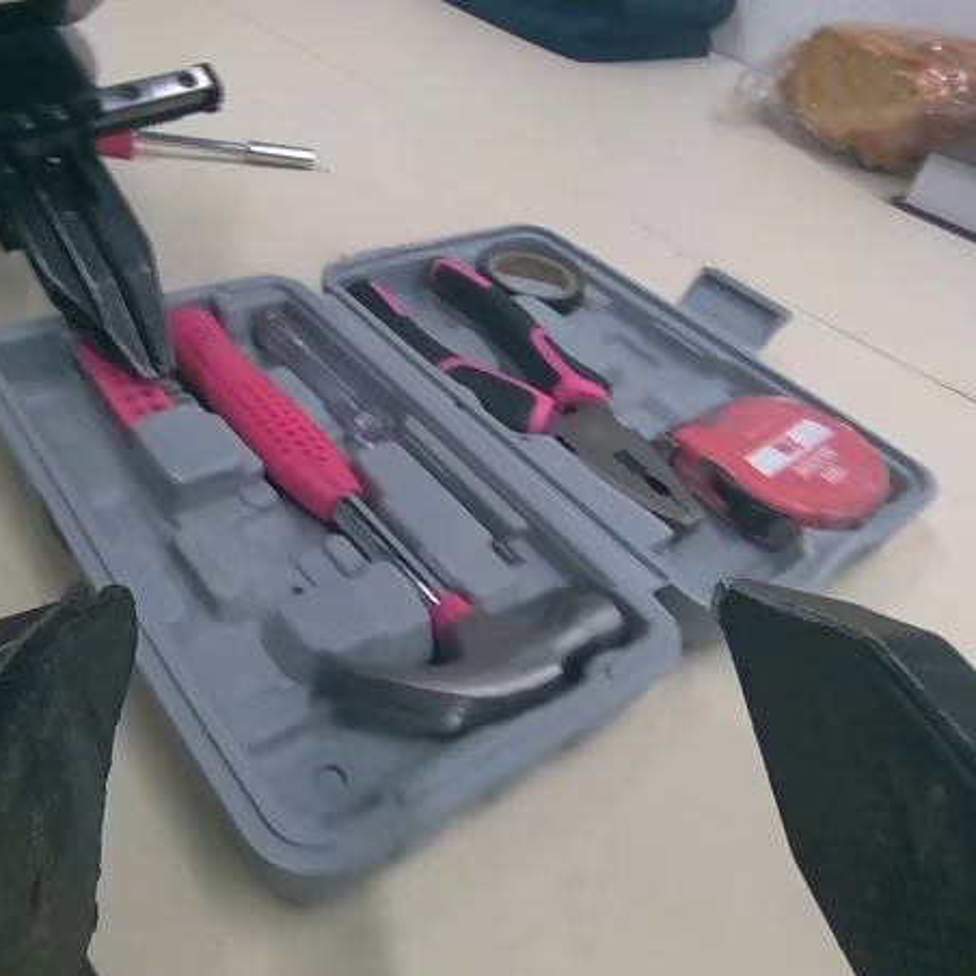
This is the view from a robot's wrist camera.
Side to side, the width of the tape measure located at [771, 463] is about 5.6 centimeters.
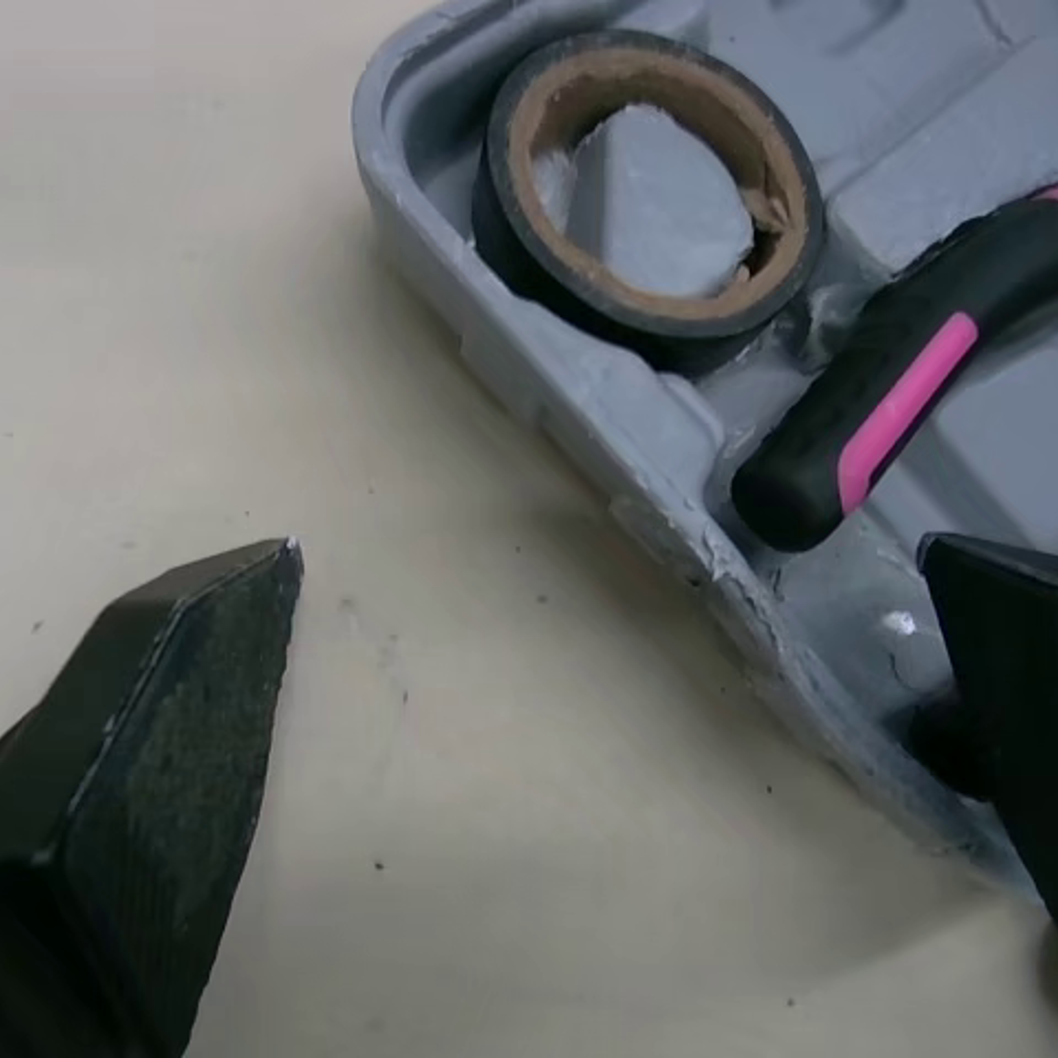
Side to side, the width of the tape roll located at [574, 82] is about 4.4 centimeters.
